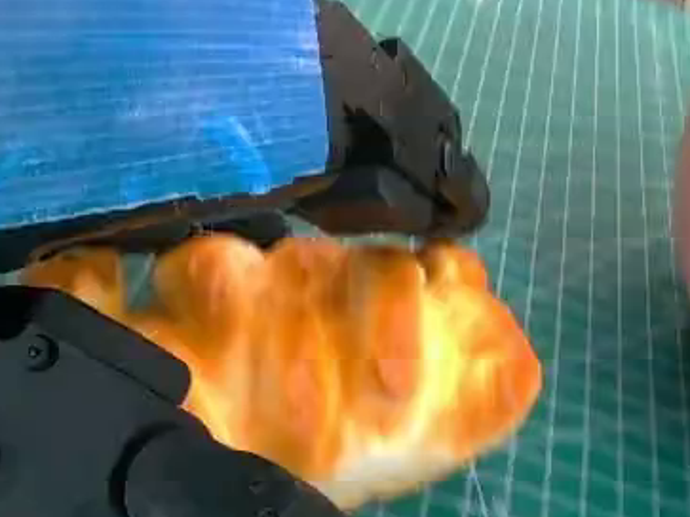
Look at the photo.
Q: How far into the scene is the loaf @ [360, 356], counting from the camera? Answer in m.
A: ~0.113 metres
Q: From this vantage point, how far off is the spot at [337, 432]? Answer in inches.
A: ~4.3 inches
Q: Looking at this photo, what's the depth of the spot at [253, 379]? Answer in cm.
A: ~11.2 centimetres
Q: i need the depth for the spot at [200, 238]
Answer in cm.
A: ~12.4 centimetres
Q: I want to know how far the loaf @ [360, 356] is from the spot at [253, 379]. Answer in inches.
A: ~0.6 inches
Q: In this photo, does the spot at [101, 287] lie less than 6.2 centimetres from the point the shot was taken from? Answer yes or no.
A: No
